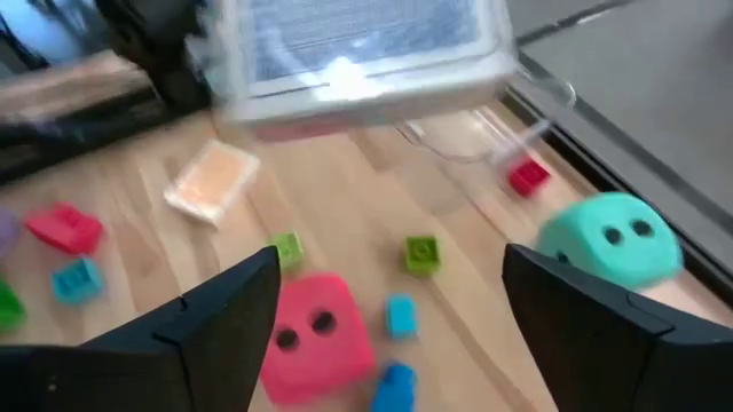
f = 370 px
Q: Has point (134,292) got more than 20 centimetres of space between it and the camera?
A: Yes
